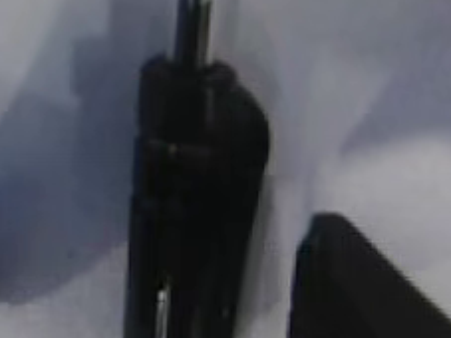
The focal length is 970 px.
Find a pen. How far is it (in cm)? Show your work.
Position in the image: (203, 128)
Opposite edges: (128, 261), (243, 269)
Size in the image = √((243 - 128)² + (269 - 261)²) = 115 px
Physical size ≈ 1.4 cm
Distance = focal length × physical size / size in the image = 970 × 1.4 / 115 = 11.8 cm
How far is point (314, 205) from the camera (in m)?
0.12
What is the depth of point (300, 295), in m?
0.11
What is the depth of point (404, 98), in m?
0.12
